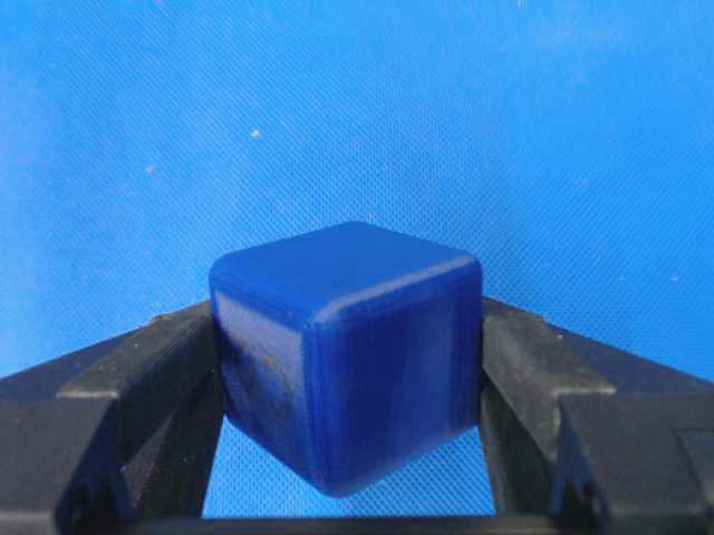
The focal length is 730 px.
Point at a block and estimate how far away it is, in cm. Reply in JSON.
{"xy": [348, 350], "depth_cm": 11.4}
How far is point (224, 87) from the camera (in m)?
0.22
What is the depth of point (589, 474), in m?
0.08
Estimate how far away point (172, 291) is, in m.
0.21
